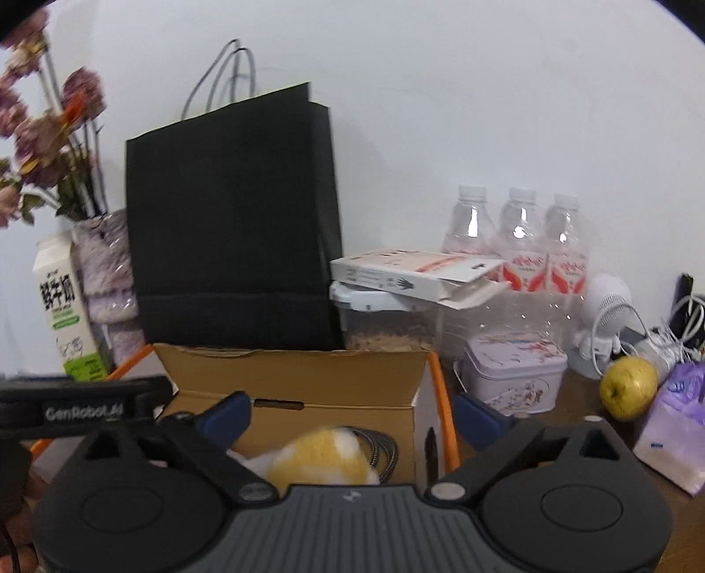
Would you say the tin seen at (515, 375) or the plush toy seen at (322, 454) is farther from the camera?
tin
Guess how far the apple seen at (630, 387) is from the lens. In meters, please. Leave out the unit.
0.235
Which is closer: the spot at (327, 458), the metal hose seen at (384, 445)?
spot at (327, 458)
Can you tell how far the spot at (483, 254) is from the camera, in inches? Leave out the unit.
13.9
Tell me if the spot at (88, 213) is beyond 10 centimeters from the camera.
yes
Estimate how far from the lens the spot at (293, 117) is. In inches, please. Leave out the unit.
9.7
